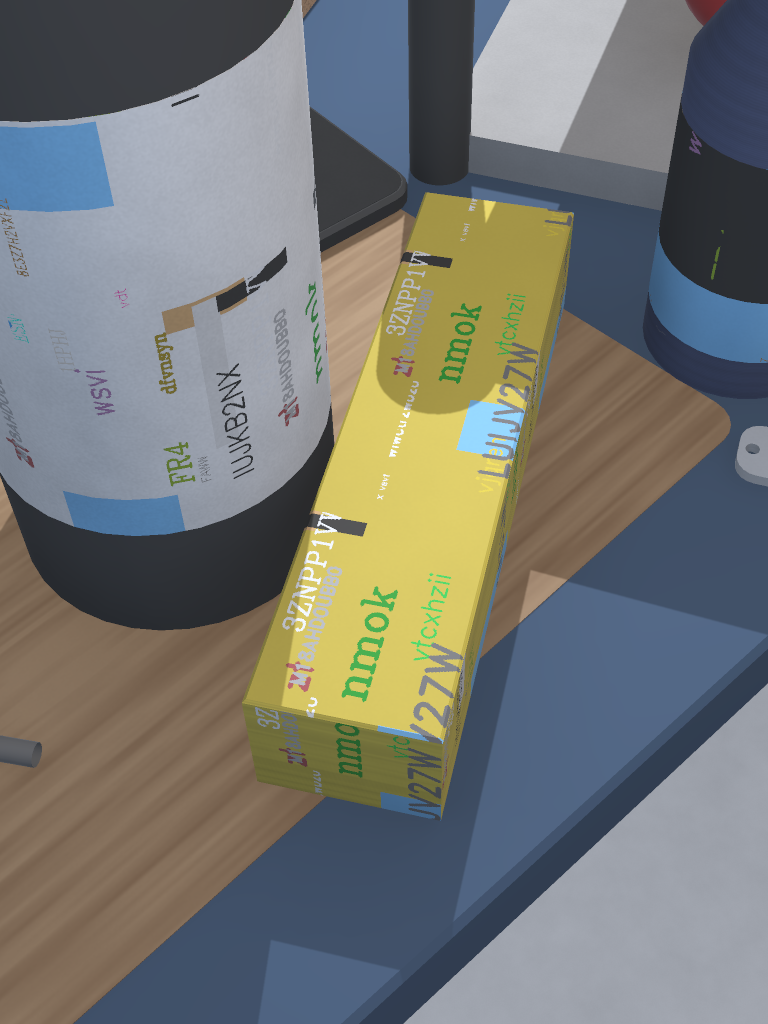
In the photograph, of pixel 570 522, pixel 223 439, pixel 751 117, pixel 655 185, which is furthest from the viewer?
pixel 655 185

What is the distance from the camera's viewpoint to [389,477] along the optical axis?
0.33 m

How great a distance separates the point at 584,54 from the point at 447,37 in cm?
8.5

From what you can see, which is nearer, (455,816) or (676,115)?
(455,816)

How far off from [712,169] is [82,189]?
176 mm

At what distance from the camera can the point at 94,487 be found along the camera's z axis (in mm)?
309

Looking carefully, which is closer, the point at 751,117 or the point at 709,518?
the point at 751,117

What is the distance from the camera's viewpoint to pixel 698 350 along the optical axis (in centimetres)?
39.2

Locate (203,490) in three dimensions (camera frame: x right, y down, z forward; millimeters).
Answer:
(-42, -5, 313)

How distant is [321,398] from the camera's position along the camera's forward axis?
333 mm

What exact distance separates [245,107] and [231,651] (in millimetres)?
149

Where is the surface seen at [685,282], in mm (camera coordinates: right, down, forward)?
(84, -64, 380)

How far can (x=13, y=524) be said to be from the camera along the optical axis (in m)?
0.38

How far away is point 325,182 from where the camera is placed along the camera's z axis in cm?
45.6

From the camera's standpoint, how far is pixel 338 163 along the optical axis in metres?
0.46

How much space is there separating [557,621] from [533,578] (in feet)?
0.05

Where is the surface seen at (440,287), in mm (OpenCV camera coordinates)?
(16, -63, 378)

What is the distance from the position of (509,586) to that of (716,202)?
114 millimetres

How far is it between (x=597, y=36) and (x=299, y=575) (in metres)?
0.28

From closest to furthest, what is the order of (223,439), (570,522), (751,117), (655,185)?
(223,439)
(751,117)
(570,522)
(655,185)

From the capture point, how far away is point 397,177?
0.46m

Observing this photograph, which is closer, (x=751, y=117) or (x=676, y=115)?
(x=751, y=117)

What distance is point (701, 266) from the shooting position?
0.37 metres
